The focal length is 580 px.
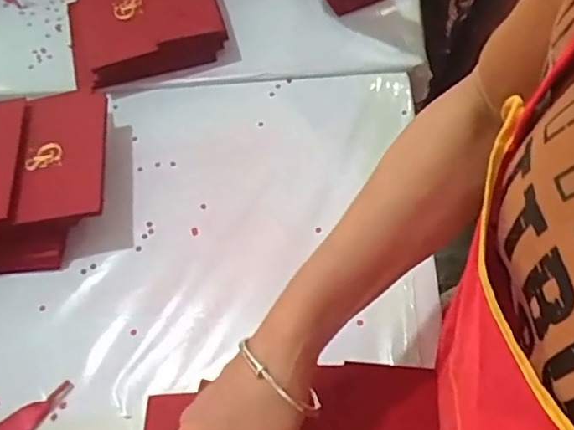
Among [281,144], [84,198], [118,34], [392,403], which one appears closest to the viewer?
[392,403]

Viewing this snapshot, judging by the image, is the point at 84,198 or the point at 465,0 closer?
the point at 84,198

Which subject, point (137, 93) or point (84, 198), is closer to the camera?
point (84, 198)

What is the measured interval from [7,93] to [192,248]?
314 millimetres

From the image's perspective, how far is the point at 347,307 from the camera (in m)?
0.321

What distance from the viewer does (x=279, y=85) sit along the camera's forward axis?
0.606 meters

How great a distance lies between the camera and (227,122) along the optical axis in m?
0.595

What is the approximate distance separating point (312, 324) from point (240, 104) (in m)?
0.348

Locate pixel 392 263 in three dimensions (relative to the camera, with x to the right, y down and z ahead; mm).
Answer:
(62, 29, 330)

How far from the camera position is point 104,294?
513mm

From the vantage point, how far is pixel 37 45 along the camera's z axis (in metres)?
0.679

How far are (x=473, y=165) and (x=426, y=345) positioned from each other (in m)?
0.184

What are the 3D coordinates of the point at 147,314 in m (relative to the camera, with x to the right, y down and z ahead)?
(-0.115, 0.084, 0.493)

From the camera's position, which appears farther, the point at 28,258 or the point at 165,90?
the point at 165,90

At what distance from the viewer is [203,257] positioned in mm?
511

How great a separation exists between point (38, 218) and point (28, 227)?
0.011 metres

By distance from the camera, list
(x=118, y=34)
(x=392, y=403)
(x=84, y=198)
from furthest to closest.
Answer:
(x=118, y=34), (x=84, y=198), (x=392, y=403)

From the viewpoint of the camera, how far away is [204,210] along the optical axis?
21.22 inches

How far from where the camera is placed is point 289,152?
565 mm

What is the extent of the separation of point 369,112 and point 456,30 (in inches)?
8.82

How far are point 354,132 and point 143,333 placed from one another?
0.266 metres

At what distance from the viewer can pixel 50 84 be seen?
0.676 m

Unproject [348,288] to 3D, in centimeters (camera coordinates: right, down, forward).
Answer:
(3.4, 4.1, 31.8)
